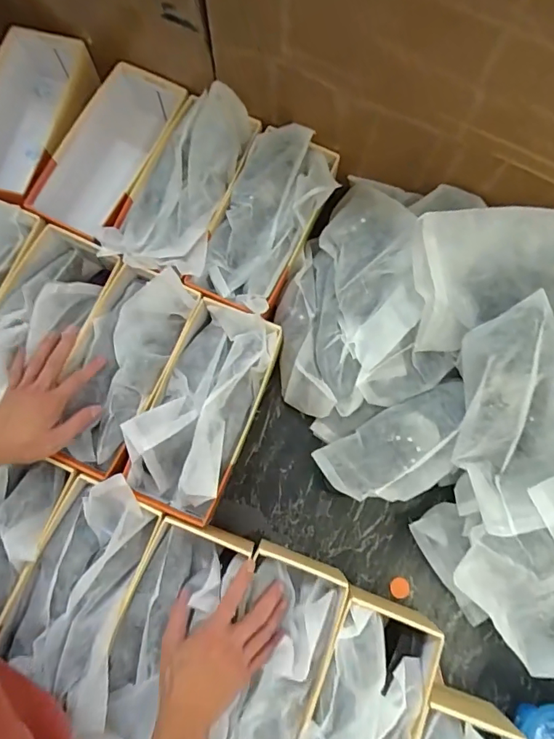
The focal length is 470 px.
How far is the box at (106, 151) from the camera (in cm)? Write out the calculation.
Edge pixels: (152, 73), (59, 226)
True size ≈ 28.5 cm
Size in the image = √((152 - 59)² + (226 - 73)²) = 179 px
Depth = focal length · true size / size in the image = 470 · 28.5 / 179 = 74.8 cm
